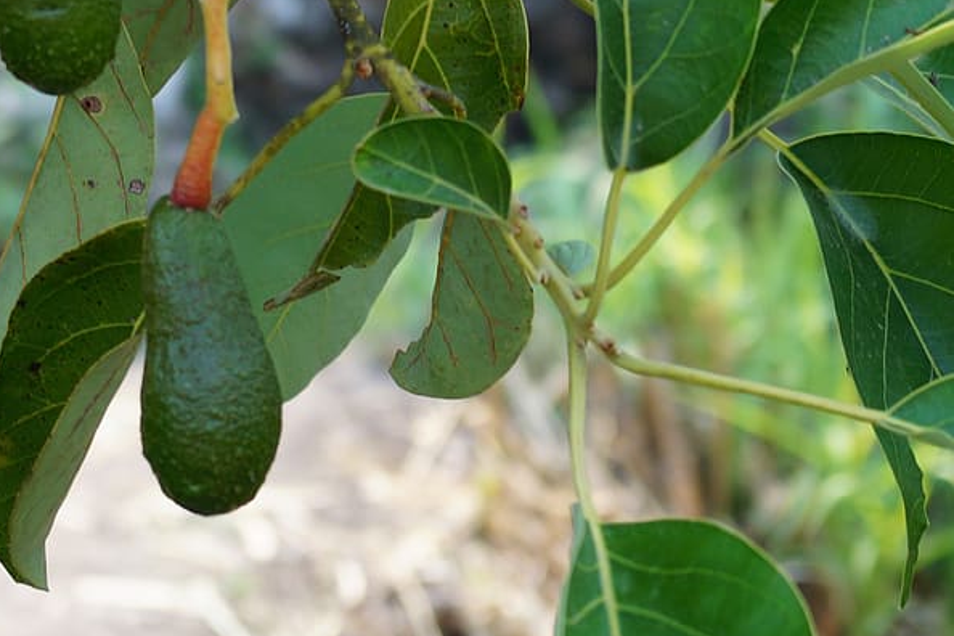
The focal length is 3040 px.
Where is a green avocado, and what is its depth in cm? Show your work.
Pixel: (204, 366)
Edge pixels: (182, 209), (222, 511)
Size in pixels = √((222 − 182)² + (511 − 209)²) = 305 px
Actual size ≈ 7.6 cm
Distance = focal length × actual size ÷ size in pixels = 3040 × 7.6 ÷ 305 = 75.8 cm
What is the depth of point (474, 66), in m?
0.89
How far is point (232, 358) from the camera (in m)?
0.76
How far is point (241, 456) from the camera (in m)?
0.76
